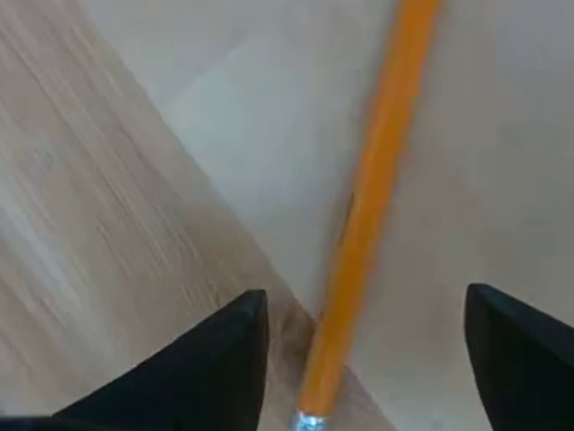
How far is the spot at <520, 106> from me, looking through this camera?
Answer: 113 millimeters or so.
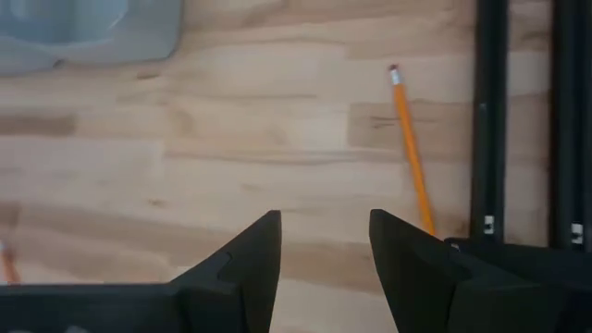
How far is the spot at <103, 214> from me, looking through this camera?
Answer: 370 millimeters or so.
